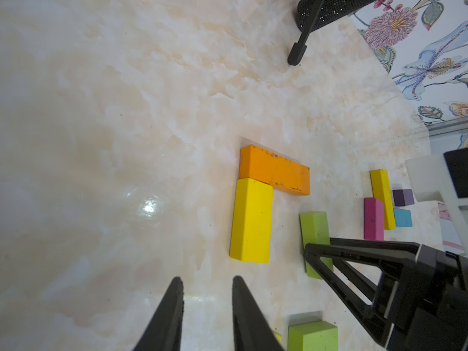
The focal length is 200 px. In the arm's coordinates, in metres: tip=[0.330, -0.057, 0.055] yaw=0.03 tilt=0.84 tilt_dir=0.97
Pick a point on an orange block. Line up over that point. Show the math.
Orange block: at (264, 166)
Where the gripper would land: (170, 268)
Gap right in the picture: about 0.078 m
Gap up in the picture: about 0.072 m
Picture right, in the arm's axes = (cos(yaw), sin(yaw)) = (cos(0.03), sin(0.03)) = (1.000, 0.030)
Picture up, in the arm's axes = (-sin(yaw), cos(yaw)) = (-0.030, 1.000)
Move = gap right * picture right + gap up * picture up = 0.078 * (1.000, 0.030) + 0.072 * (-0.030, 1.000) = (0.076, 0.074) m
Goal = tip + move = (0.330, -0.057) + (0.076, 0.074) = (0.406, 0.017) m
Distance to move = sqrt(0.076^2 + 0.074^2) = 0.106 m
Lined up to begin with (within 0.02 m)? 0.106 >= 0.02, so no
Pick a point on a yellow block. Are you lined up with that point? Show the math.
Yellow block: at (254, 193)
Where the gripper would land: (170, 268)
Gap right in the picture: about 0.064 m
Gap up in the picture: about 0.048 m
Picture right, in the arm's axes = (cos(yaw), sin(yaw)) = (cos(0.03), sin(0.03)) = (1.000, 0.030)
Picture up, in the arm's axes = (-sin(yaw), cos(yaw)) = (-0.030, 1.000)
Move = gap right * picture right + gap up * picture up = 0.064 * (1.000, 0.030) + 0.048 * (-0.030, 1.000) = (0.063, 0.050) m
Goal = tip + move = (0.330, -0.057) + (0.063, 0.050) = (0.393, -0.007) m
Distance to move = sqrt(0.063^2 + 0.050^2) = 0.080 m
Lined up (within 0.02 m)? 0.080 >= 0.02, so no
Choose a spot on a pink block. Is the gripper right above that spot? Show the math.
Pink block: at (374, 205)
Where the gripper would land: (170, 268)
Gap right in the picture: about 0.312 m
Gap up in the picture: about 0.045 m
Picture right, in the arm's axes = (cos(yaw), sin(yaw)) = (cos(0.03), sin(0.03)) = (1.000, 0.030)
Picture up, in the arm's axes = (-sin(yaw), cos(yaw)) = (-0.030, 1.000)
Move = gap right * picture right + gap up * picture up = 0.312 * (1.000, 0.030) + 0.045 * (-0.030, 1.000) = (0.311, 0.054) m
Goal = tip + move = (0.330, -0.057) + (0.311, 0.054) = (0.641, -0.003) m
Distance to move = sqrt(0.311^2 + 0.054^2) = 0.316 m
Lined up (within 0.02 m)? 0.316 >= 0.02, so no
